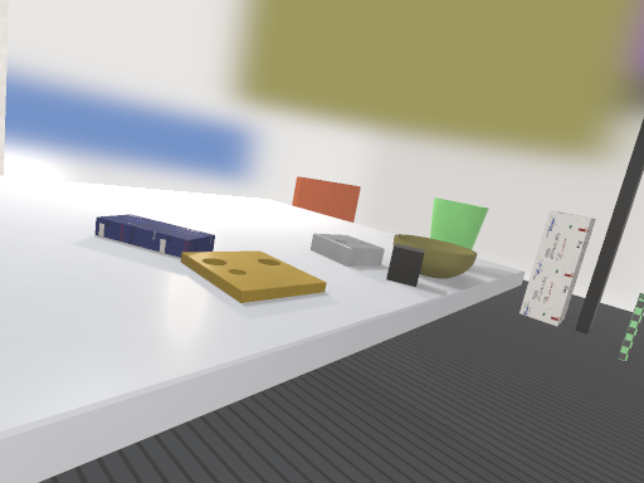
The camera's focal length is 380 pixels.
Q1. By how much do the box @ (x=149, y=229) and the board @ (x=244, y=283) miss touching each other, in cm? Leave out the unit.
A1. 0.8

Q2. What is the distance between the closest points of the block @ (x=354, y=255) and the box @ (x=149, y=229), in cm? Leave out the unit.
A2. 16.0

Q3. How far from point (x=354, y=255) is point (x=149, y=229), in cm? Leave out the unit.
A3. 25.4

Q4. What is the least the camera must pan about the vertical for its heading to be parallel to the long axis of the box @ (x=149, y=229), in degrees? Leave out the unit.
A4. 76

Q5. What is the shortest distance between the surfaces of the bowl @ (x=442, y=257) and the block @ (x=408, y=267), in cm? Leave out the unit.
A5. 2.1

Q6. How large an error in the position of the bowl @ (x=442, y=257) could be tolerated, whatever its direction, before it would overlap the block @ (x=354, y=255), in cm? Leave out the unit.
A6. 1.7

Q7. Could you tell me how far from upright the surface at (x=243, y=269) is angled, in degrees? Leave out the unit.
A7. 87

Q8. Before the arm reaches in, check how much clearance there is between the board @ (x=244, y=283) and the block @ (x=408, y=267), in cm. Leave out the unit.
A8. 12.2

